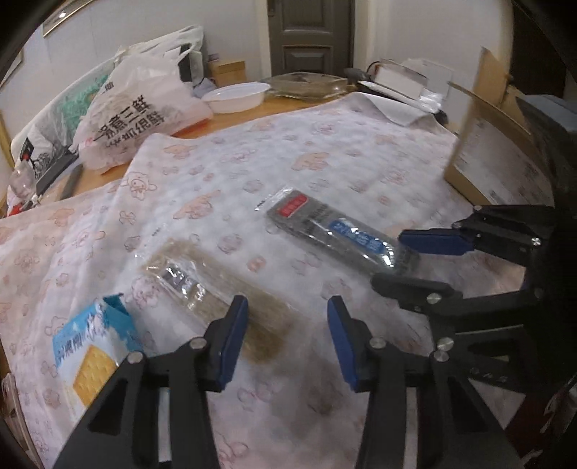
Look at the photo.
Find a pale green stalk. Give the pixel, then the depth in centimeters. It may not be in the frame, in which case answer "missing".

missing

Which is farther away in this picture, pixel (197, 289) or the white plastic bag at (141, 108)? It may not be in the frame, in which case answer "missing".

white plastic bag at (141, 108)

